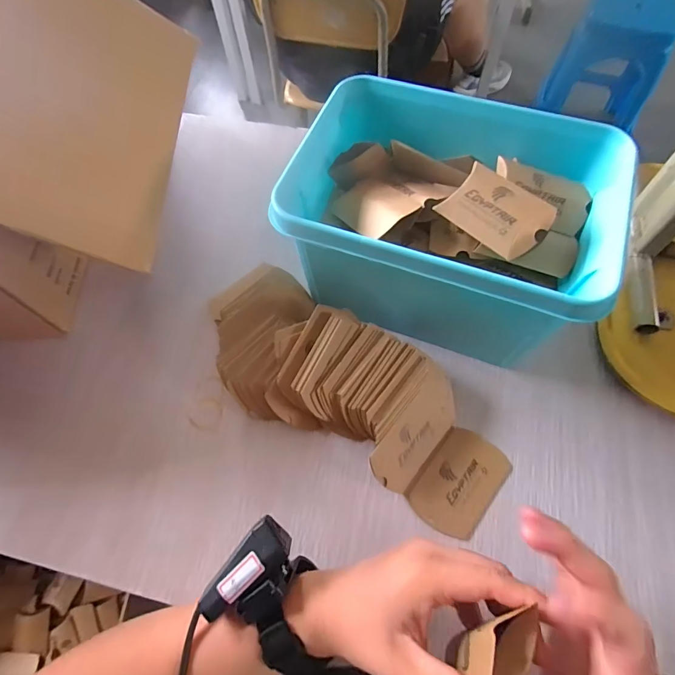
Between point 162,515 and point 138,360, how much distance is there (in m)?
0.173

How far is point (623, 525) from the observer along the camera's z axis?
1.209ft

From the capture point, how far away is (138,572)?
0.365 meters

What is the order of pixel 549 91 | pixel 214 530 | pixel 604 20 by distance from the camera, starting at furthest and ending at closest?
pixel 549 91, pixel 604 20, pixel 214 530

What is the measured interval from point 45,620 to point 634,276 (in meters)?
1.029

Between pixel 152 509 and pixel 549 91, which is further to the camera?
pixel 549 91

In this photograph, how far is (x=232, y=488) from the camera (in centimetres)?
39.2

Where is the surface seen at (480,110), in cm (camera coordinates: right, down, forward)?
(13.7, -21.8, 39.4)

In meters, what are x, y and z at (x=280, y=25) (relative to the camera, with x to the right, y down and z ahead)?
(-0.133, -0.730, 0.959)

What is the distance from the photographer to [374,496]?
385mm

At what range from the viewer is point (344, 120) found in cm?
40.6

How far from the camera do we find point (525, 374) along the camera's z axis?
1.392 ft

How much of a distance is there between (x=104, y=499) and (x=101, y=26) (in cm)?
49.2

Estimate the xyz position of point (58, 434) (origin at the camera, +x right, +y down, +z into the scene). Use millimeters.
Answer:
(-291, 102, 429)

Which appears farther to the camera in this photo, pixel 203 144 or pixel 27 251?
pixel 203 144

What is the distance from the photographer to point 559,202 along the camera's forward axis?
1.180 ft

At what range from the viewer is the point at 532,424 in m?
0.408

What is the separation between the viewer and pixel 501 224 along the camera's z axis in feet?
1.095

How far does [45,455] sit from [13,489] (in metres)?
0.039

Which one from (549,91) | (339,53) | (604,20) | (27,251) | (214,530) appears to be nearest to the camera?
(214,530)

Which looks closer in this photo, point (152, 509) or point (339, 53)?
point (152, 509)

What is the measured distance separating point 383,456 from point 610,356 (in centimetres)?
26.4

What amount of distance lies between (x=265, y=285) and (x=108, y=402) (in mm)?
212
